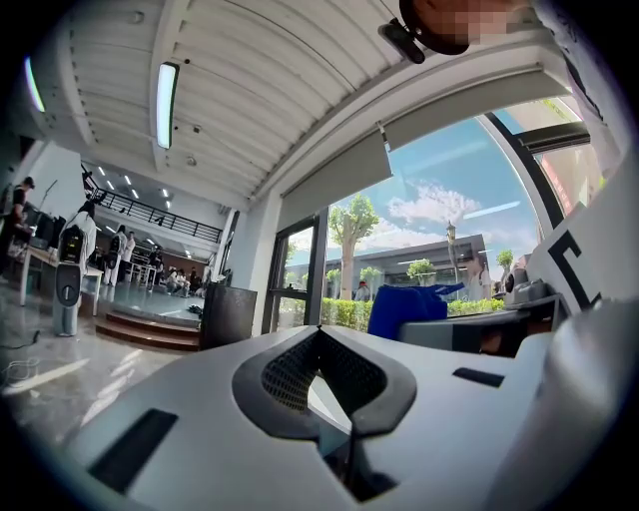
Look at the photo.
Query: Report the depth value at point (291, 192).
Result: Point (291, 192) sits about 89.6 in away.
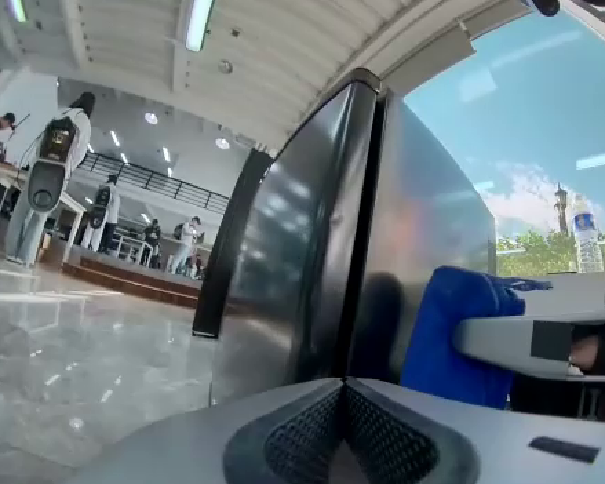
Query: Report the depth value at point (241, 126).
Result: Point (241, 126) sits about 129.7 in away.
